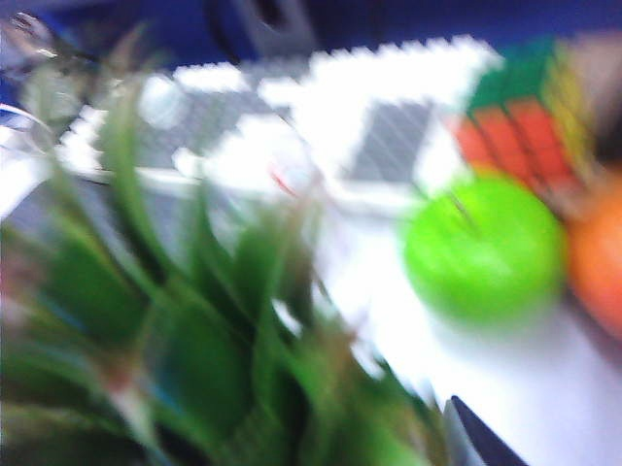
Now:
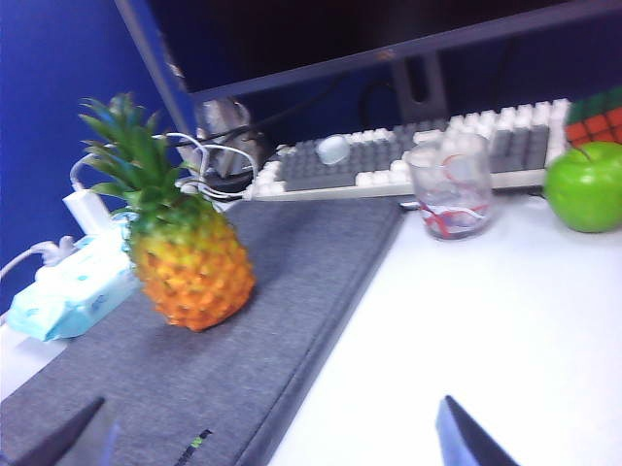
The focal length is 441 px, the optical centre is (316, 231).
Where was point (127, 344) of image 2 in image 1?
out of view
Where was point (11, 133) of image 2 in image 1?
out of view
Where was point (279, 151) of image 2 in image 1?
[104, 87]
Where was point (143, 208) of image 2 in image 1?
out of view
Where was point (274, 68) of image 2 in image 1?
out of view
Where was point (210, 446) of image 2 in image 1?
out of view
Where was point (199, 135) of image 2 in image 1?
out of view
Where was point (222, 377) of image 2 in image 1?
out of view
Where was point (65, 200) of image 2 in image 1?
out of view
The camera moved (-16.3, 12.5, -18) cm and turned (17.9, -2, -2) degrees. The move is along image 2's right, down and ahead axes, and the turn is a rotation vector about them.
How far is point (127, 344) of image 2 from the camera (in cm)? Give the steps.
Match in image 1: out of view, so can't triangulate
Depth ≈ 44.5 cm
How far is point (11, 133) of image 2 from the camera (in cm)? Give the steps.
Match in image 1: out of view, so can't triangulate
Depth ≈ 66.3 cm
